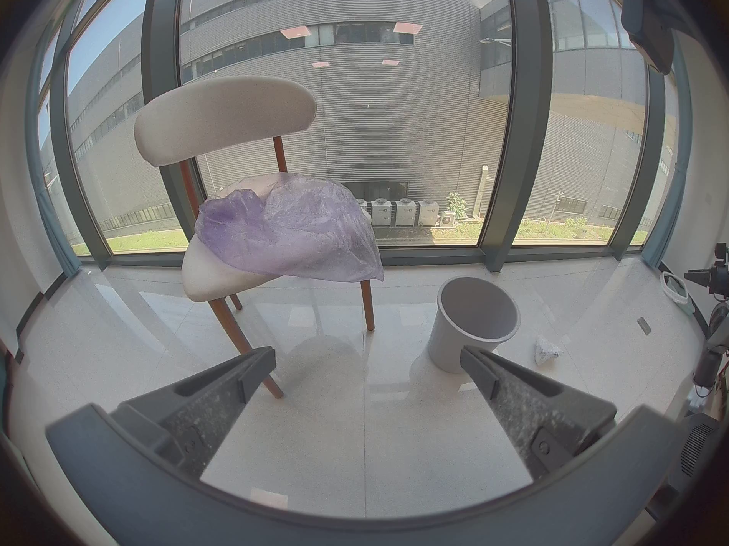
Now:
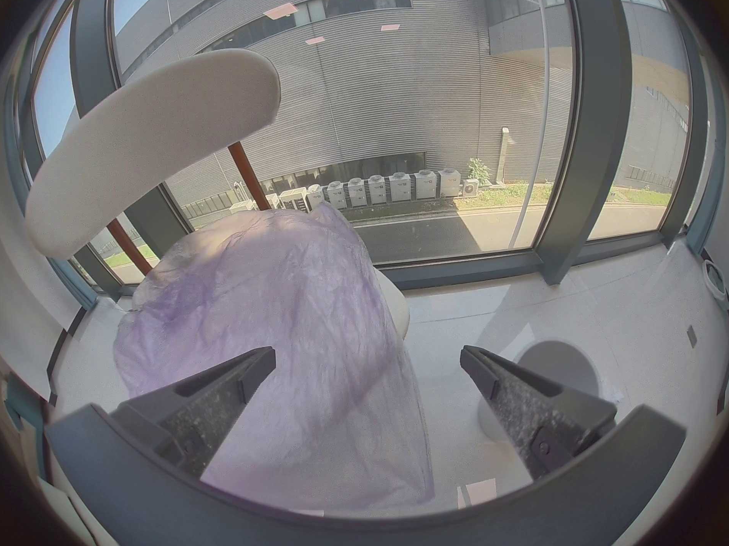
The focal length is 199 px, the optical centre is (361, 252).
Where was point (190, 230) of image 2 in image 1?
[206, 202]
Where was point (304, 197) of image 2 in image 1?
hidden
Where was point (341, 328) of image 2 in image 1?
[339, 209]
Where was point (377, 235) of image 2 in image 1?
hidden
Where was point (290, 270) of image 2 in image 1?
[314, 194]
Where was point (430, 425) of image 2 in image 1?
[389, 355]
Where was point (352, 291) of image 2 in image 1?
[344, 202]
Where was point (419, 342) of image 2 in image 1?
[381, 299]
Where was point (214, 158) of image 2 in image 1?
[245, 148]
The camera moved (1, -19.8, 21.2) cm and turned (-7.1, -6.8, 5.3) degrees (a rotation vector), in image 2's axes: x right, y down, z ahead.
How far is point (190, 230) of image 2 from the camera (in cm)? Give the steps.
Same point in image 1: (206, 202)
Lens distortion: too large to triangulate
Depth by eye ≈ 66.2 cm
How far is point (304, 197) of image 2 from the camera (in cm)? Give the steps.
Same point in image 1: hidden, so can't triangulate
Depth by eye ≈ 61.6 cm
